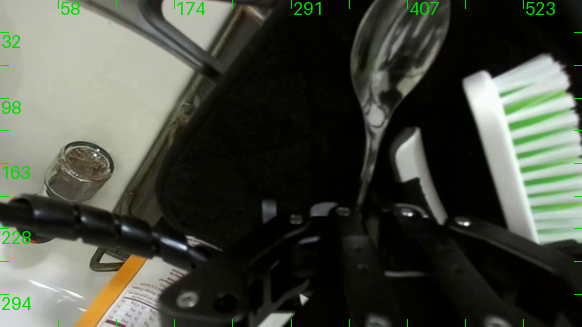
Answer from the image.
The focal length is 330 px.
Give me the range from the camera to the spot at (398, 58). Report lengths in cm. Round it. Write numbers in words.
thirteen centimetres
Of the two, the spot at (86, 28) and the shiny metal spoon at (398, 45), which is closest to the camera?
the shiny metal spoon at (398, 45)
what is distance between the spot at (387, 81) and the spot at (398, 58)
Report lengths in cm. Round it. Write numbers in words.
one centimetre
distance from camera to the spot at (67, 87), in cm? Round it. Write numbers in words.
twenty-seven centimetres
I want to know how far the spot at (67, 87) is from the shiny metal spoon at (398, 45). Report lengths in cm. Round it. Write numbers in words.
twenty-seven centimetres
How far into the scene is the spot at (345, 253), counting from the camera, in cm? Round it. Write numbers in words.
nine centimetres
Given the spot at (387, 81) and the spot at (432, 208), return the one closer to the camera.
the spot at (387, 81)
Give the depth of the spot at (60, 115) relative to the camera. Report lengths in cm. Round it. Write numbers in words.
twenty-nine centimetres
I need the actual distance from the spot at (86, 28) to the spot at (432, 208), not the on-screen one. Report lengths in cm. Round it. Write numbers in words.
twenty-six centimetres
